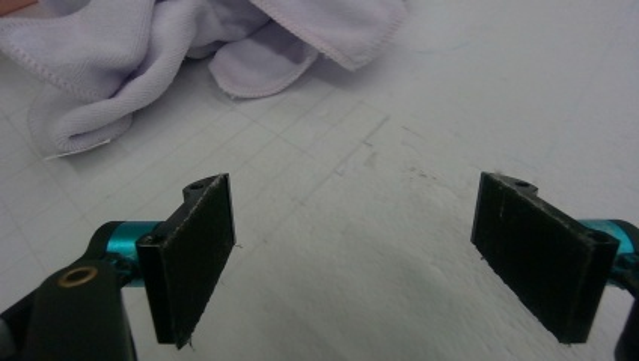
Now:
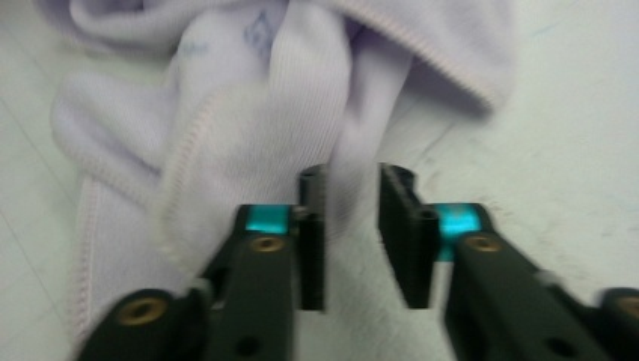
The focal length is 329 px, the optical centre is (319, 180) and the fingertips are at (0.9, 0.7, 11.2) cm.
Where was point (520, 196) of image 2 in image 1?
[444, 165]
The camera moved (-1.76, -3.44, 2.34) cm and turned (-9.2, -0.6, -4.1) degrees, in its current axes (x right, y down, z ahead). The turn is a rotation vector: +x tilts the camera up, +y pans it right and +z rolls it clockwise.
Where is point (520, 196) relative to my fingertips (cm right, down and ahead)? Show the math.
Same point in image 1: (444, 165)
Lens distortion: small
Without the rotation = (444, 165) rotated by (9.2, 0.6, 4.1) degrees = (453, 120)
Disparity in y = 120 - 196 = -76 px
Pixels from centre = 120 - 180 = -60 px
Depth = (focal length * move down - pixels from centre * move ahead) / disparity = (329 * (-3.44) - (-60) * 2.34) / (-76) = (-1131.76 - (-140.4)) / (-76) = -991.36 / (-76) = 13.0 cm
Right of the camera = (x - centre x) * depth / focal length = (520 - 319) * 13.0 / 329 = 7.9 cm
Down from the camera = (y - centre y) * depth / focal length = (196 - 180) * 13.0 / 329 = 0.6 cm
Offset = (right, down, depth) - fingertips = (7.9, 0.6, 13.0) - (0.9, 0.7, 11.2) = (7.0, -0.1, 1.8) cm
Would closing now pinch that exact spot? no
